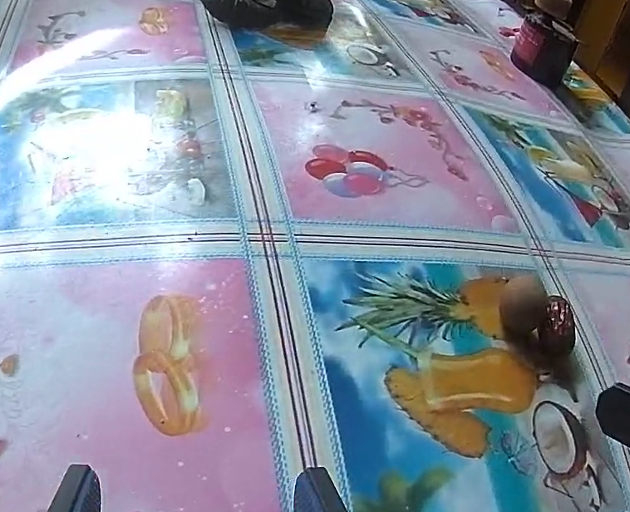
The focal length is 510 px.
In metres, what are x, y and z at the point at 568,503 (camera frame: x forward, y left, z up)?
(0.166, -0.105, -0.087)

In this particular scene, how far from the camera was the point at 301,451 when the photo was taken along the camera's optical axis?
154mm

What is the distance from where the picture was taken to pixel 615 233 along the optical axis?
0.983ft

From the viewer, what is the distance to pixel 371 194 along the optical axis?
0.248 meters

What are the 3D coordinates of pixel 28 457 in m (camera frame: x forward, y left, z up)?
(0.129, 0.086, -0.060)

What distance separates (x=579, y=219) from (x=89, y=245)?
0.917ft

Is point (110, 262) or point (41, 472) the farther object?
point (110, 262)

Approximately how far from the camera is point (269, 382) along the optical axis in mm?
168

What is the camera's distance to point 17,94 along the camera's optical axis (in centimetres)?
25.4

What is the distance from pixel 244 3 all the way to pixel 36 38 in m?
0.156

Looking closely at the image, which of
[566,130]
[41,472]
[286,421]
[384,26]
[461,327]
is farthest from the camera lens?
[384,26]

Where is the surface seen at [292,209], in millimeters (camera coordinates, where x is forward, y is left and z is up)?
(227, 10, 20)

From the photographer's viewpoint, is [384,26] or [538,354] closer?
[538,354]

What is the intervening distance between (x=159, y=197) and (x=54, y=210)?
46 mm

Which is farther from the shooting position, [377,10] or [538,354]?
[377,10]

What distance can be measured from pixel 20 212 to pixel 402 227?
0.171m

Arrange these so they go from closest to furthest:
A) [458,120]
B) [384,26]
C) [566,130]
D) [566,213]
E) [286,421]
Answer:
[286,421] < [566,213] < [458,120] < [566,130] < [384,26]

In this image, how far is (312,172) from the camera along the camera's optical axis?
0.249 m

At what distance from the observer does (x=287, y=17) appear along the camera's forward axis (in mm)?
387

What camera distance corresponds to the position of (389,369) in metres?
0.185

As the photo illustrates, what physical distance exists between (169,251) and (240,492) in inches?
3.88

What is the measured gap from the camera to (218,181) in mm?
230

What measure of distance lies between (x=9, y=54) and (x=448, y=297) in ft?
0.973
